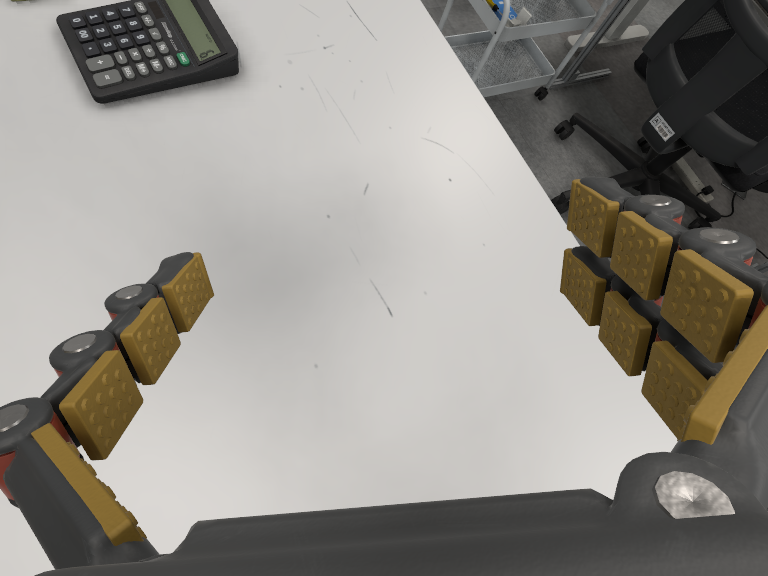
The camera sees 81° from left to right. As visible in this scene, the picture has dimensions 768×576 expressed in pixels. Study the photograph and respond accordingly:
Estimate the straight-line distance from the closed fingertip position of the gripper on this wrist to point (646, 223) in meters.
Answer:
0.085

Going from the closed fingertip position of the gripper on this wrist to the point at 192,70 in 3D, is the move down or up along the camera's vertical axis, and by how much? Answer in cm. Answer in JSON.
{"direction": "up", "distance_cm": 21.7}

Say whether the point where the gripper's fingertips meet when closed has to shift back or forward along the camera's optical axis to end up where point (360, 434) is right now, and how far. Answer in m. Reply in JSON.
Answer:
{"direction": "forward", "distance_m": 0.223}

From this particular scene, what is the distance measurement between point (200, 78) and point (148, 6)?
0.341ft

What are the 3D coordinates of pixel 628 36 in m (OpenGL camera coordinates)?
(1.096, 1.127, -2.031)

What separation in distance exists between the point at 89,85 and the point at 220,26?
0.488 ft

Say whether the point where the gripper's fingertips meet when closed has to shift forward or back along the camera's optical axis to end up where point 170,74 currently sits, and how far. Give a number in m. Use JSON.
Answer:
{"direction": "forward", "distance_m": 0.302}

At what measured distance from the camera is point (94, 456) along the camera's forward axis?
10.5cm

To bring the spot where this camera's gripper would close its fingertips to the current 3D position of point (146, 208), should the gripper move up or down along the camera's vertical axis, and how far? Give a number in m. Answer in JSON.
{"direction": "up", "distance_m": 0.062}

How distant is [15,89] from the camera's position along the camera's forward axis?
44.0 cm

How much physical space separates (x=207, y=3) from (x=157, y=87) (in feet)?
0.391

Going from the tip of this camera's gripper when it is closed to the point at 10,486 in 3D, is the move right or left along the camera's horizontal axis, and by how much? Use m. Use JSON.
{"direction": "left", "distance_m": 0.073}

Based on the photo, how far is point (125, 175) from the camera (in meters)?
0.433

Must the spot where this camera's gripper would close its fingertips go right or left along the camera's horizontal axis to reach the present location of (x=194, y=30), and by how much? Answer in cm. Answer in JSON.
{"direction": "left", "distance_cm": 20.6}

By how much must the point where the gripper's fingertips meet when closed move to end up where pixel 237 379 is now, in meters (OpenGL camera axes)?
(-0.125, -0.090, -0.216)

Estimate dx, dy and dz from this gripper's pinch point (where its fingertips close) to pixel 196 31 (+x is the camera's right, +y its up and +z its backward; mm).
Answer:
(-204, 266, -324)

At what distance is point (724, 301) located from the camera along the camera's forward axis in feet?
0.297

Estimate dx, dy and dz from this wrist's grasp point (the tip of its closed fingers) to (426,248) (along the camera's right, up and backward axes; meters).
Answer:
(0.045, 0.030, -0.313)

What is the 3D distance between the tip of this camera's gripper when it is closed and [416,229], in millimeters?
326

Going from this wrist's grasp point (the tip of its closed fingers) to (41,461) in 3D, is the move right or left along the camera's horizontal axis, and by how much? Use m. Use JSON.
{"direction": "left", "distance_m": 0.064}
